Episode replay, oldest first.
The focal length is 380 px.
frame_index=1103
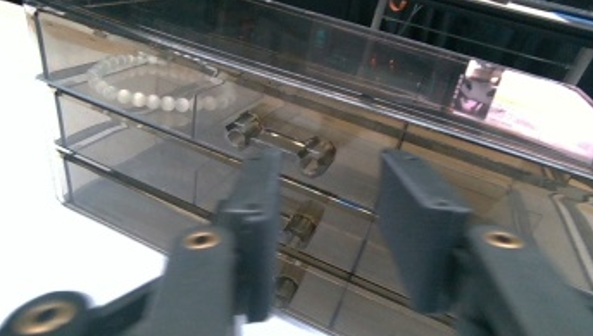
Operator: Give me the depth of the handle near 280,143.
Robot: 13 cm
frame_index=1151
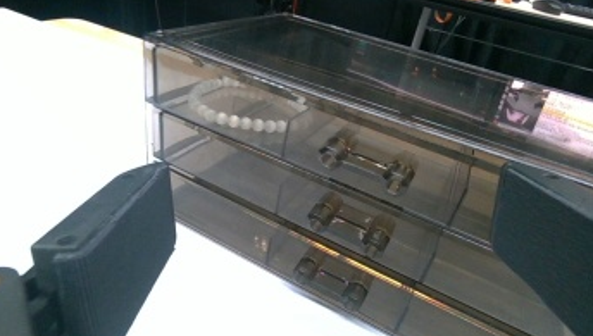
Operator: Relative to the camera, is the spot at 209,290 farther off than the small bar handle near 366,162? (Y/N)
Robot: Y
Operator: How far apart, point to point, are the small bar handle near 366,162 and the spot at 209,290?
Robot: 10 cm
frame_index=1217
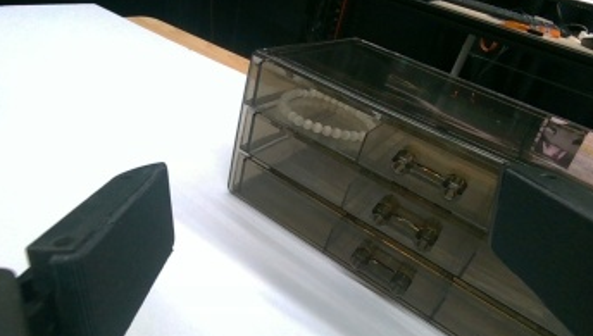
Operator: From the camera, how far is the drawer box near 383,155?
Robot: 19 cm
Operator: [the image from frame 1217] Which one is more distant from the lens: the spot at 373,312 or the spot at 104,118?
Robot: the spot at 104,118
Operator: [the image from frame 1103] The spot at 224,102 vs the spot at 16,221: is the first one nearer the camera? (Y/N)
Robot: Y
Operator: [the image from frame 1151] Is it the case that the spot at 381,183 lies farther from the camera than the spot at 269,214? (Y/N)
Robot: N
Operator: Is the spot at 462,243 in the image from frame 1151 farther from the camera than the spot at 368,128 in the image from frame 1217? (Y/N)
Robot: N
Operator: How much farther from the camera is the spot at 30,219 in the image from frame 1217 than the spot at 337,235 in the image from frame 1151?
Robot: 4 cm
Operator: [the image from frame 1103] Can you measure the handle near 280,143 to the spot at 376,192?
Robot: 4 cm
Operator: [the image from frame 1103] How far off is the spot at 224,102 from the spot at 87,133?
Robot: 8 cm
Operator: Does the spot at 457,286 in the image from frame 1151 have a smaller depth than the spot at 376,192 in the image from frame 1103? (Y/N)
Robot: N
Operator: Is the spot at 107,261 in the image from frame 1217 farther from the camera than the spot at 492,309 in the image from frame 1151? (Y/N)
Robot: N
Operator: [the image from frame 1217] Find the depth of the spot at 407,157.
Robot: 19 cm
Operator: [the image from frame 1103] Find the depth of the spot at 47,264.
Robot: 17 cm
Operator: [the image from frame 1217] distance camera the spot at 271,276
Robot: 22 cm
